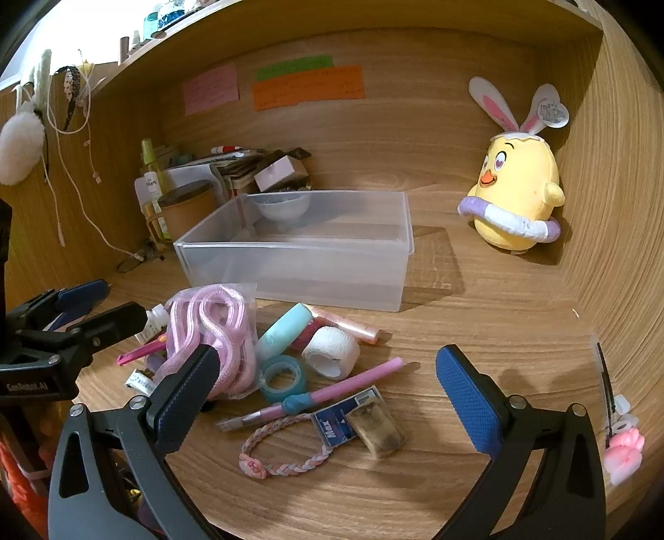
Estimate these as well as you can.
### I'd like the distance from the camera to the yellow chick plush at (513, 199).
Estimated at 24.7 centimetres.

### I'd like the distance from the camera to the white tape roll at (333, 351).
Estimated at 17.7 centimetres.

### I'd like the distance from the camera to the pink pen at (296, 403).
Estimated at 16.1 centimetres.

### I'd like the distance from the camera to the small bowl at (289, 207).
Estimated at 37.1 centimetres.

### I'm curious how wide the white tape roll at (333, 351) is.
Approximately 3.8 centimetres.

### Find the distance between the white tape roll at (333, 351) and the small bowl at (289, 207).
My estimate is 25.7 centimetres.

